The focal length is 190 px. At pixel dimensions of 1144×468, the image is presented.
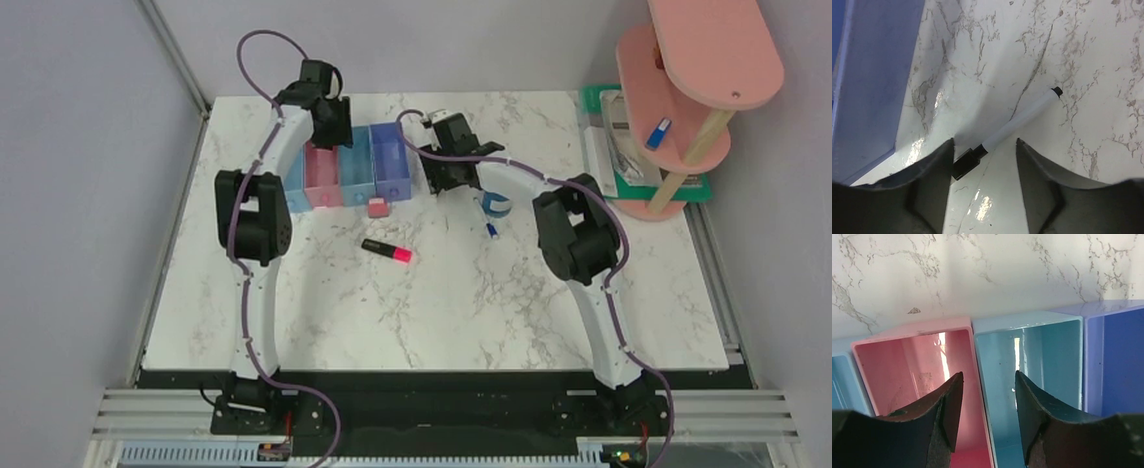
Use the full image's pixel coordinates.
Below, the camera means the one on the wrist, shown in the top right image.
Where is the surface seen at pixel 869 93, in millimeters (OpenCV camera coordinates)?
(-63, -13, 101)

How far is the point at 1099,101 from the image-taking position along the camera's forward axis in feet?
0.48

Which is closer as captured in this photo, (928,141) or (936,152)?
(936,152)

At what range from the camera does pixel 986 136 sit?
153 mm

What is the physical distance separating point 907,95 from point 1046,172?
120mm

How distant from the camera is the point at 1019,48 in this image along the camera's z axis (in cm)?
14.2

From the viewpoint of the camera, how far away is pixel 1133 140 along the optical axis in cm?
14.8

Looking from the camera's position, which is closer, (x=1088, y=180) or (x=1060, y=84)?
(x=1088, y=180)

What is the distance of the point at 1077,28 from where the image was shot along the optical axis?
0.454 feet

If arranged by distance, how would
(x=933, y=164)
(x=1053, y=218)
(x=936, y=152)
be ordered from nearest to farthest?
(x=1053, y=218) → (x=933, y=164) → (x=936, y=152)

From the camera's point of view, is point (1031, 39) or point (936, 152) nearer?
point (936, 152)

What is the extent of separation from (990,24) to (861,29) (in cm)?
8.8

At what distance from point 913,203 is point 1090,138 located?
136mm

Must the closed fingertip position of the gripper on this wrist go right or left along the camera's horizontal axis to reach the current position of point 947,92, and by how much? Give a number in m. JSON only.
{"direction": "left", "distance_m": 0.029}

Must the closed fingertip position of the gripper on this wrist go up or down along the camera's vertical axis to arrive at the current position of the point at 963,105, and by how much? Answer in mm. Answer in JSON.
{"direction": "up", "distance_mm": 30}

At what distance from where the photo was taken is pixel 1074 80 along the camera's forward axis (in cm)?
14.4

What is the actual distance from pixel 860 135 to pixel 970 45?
0.310ft

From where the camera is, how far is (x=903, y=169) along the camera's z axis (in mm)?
89

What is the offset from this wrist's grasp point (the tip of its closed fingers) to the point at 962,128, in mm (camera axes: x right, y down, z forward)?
(-18, -12, 4)

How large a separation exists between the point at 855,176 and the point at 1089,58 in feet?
0.57

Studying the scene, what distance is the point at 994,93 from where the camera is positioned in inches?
5.83

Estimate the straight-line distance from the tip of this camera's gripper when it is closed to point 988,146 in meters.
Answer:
0.004

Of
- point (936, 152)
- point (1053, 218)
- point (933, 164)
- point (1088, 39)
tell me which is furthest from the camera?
point (1088, 39)

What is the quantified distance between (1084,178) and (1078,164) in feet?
0.28

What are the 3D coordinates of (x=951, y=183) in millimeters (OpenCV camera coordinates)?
(-29, 55, 158)

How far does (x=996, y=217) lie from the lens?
0.16 metres

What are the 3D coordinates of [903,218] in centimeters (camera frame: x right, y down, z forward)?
(-2.7, 3.3, 6.2)
